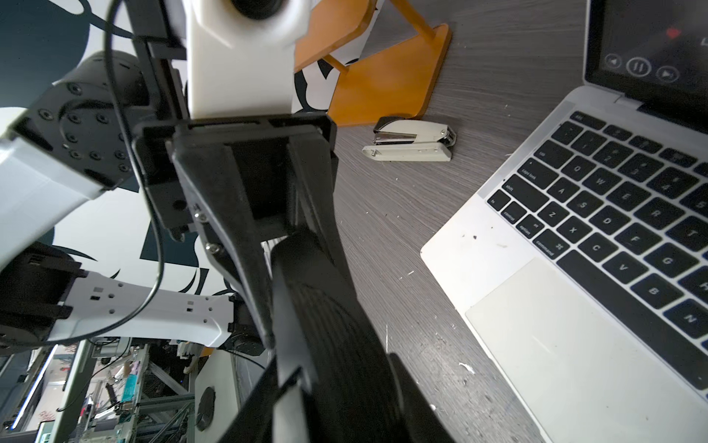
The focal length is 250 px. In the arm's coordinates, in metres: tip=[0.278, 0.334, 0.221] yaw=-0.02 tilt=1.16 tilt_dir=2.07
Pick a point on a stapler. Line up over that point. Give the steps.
Stapler: pixel (411, 143)
Spot straight below the gripper: (517, 362)
Offset right in the image ~ -0.054 m
Offset up in the image ~ 0.251 m
Image right, in the arm's axes = (cos(yaw), sin(yaw)) = (cos(-0.02), sin(-0.02)) = (1.000, -0.020)
Image up, in the arm's axes = (-sin(yaw), cos(yaw)) = (0.020, 1.000)
Move = offset right * image right + offset up * image up = -0.054 * (1.000, -0.020) + 0.251 * (0.020, 1.000) = (-0.049, 0.252) m
New position = tip + move = (0.278, 0.334) + (-0.049, 0.252) = (0.229, 0.586) m
Distance to move = sqrt((-0.049)**2 + 0.252**2) = 0.257 m
Lined up before the move (within 0.02 m)? 0.257 >= 0.02, so no
